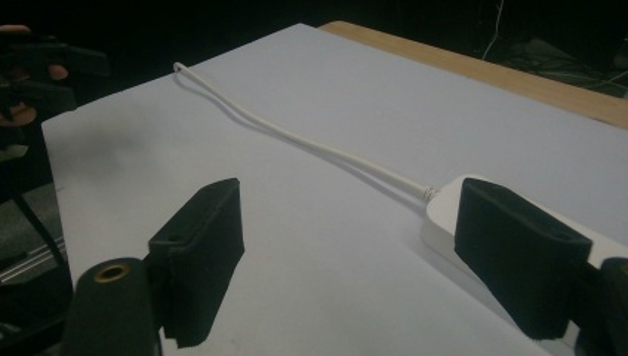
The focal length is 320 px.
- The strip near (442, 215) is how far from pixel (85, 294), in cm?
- About 22.6 cm apart.
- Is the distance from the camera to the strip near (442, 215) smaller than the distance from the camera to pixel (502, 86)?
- Yes
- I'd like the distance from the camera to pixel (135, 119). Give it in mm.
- Approximately 457 mm.
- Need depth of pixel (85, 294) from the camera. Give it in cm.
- That's 5.6 cm.
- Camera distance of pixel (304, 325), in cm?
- Somewhere near 22.3 cm.
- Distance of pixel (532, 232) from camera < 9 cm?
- Yes
